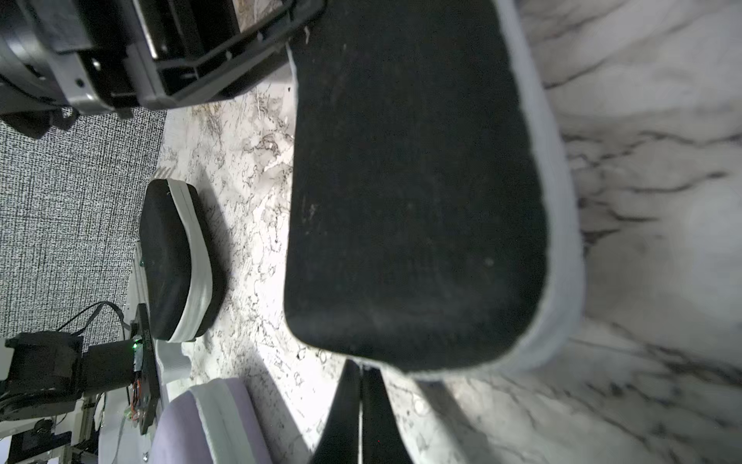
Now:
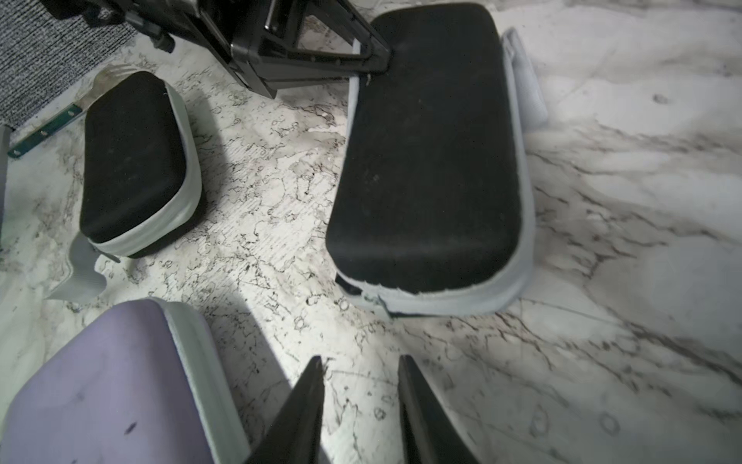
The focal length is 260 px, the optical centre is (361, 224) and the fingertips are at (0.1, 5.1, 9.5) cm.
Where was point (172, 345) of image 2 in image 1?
[202, 433]
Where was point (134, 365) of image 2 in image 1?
[176, 462]
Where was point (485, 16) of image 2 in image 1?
out of view
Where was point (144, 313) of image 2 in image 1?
[181, 410]
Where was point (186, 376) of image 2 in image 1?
[212, 460]
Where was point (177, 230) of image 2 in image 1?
[210, 309]
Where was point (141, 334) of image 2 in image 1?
[179, 431]
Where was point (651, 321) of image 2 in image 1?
[699, 341]
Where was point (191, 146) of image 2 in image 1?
[196, 233]
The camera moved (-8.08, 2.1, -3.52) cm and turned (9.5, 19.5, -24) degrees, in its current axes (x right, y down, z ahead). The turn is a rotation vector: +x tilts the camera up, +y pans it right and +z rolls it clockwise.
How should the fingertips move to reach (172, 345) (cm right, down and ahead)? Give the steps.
In image 1: (202, 433)
Lens distortion: small
Corrected for the turn = (202, 433) rotated by (-9.5, -19.5, 24) degrees = (-175, 475)
Disparity in x = -175 − 172 = -347 px
Pixels from centre = -175 − 361 = -536 px
Depth = (focal length × move right − pixels from centre × move ahead) / disparity = (260 × (-8.08) − (-536) × (-3.52)) / (-347) = (-2100.8 − 1886.72) / (-347) = -3987.52 / (-347) = 11.5 cm
Right of the camera ≈ -8.3 cm
Down from the camera ≈ 5.0 cm
From the fingertips = (right, down, depth) − fingertips = (-8.3, 5.0, 11.5) − (0.1, 5.1, 9.5) = (-8.4, -0.1, 2.0) cm
If I closed now, would that point be between the fingertips? no
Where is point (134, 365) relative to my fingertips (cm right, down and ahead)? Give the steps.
In image 1: (176, 462)
Lens distortion: small
Corrected for the turn = (176, 462) rotated by (-9.5, -19.5, 24) degrees = (-295, 531)
Disparity in x = -295 − 134 = -429 px
Pixels from centre = -295 − 361 = -656 px
Depth = (focal length × move right − pixels from centre × move ahead) / disparity = (260 × (-8.08) − (-656) × (-3.52)) / (-429) = (-2100.8 − 2309.12) / (-429) = -4409.92 / (-429) = 10.3 cm
Right of the camera ≈ -9.0 cm
Down from the camera ≈ 5.2 cm
From the fingertips = (right, down, depth) − fingertips = (-9.0, 5.2, 10.3) − (0.1, 5.1, 9.5) = (-9.1, 0.1, 0.8) cm
If I closed now, would that point be between the fingertips? no
